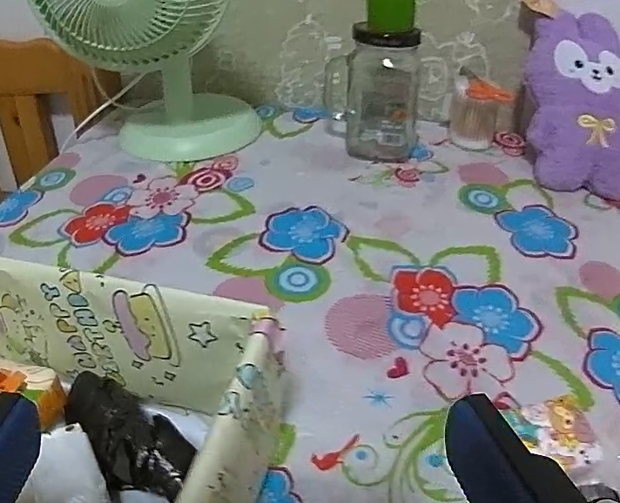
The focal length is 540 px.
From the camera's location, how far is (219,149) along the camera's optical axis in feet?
1.919

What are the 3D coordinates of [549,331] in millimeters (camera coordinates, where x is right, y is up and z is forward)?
(178, -58, 365)

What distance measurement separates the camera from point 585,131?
0.508m

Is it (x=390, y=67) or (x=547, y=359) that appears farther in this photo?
(x=390, y=67)

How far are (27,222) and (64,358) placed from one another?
24.9 centimetres

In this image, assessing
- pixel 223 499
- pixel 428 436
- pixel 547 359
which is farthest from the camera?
pixel 547 359

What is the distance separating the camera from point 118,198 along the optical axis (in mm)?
505

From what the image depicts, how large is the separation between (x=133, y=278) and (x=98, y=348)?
0.143 meters

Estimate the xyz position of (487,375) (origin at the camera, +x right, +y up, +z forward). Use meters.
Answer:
(0.117, -0.080, 0.332)

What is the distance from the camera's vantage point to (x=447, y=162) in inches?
22.75

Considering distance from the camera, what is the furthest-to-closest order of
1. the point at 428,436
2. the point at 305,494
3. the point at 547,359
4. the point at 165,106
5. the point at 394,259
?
the point at 165,106 > the point at 394,259 > the point at 547,359 > the point at 428,436 > the point at 305,494

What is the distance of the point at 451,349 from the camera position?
351 millimetres

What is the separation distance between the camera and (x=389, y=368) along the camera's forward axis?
338 millimetres

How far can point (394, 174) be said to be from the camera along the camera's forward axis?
55.4 cm

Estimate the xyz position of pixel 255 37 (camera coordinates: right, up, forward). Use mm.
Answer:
(-66, 279, 661)

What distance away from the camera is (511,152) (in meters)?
0.610

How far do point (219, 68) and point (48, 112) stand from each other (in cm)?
29.9

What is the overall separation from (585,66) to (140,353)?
20.94 inches

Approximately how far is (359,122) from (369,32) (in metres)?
0.096

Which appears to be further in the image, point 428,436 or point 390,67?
point 390,67

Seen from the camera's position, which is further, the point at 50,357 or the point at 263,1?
the point at 263,1

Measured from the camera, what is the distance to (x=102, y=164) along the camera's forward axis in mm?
567

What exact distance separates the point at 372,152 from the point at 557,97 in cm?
21.8
